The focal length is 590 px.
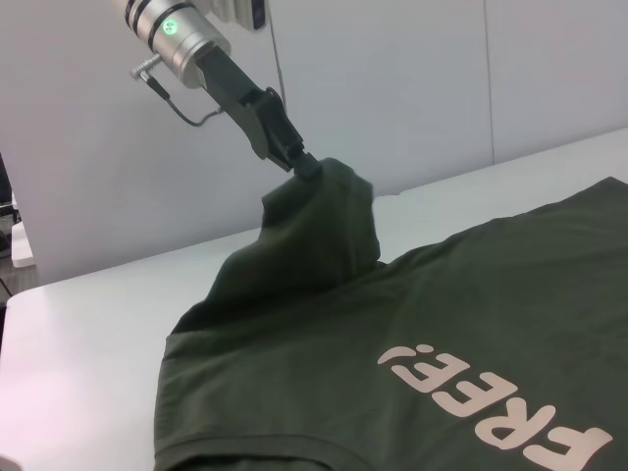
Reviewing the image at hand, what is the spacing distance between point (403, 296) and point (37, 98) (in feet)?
1.82

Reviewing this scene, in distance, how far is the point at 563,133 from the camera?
44.26 inches

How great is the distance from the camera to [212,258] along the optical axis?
2.666 feet

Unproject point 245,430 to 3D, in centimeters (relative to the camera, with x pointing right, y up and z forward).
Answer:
(-5.0, -12.9, 40.1)

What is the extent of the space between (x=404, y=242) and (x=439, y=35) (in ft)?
1.39

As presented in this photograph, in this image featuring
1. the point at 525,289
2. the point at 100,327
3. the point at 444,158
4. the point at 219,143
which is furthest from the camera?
the point at 444,158

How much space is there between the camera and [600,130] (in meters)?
1.16

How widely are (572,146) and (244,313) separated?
79.1 centimetres

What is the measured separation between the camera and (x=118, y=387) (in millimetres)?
519

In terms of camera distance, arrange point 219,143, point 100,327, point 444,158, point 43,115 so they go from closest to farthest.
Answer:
point 100,327
point 43,115
point 219,143
point 444,158

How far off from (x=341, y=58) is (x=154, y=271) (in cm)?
43.3

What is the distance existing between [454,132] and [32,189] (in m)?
0.67

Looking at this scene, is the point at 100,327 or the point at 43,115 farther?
the point at 43,115

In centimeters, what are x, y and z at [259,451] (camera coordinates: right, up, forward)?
(-3.8, -13.5, 37.6)

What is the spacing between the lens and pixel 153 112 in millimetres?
845

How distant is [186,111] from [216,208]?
0.15 meters

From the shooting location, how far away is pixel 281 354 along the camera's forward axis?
0.49 metres

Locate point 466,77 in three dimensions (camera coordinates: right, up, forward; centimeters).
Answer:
(25.0, 27.4, 102.0)

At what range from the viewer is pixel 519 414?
14.94 inches

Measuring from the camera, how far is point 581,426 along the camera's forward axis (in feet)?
1.18

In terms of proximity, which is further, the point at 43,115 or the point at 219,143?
the point at 219,143

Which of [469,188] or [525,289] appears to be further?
[469,188]

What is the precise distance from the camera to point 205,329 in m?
0.54
